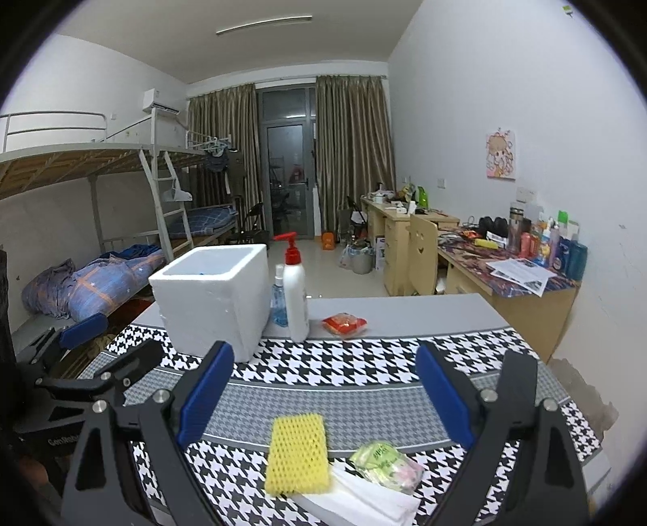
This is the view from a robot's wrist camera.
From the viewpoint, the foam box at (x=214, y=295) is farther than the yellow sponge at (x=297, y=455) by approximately twelve centimetres.
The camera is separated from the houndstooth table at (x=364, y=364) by thirty-nine centimetres.
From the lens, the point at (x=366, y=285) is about two hundred forty-five centimetres away.
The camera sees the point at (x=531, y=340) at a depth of sixty-six centimetres.
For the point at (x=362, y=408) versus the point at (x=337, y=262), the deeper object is the point at (x=337, y=262).
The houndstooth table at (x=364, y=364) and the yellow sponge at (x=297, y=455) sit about twenty centimetres from each other.
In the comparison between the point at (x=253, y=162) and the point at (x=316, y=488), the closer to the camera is the point at (x=316, y=488).
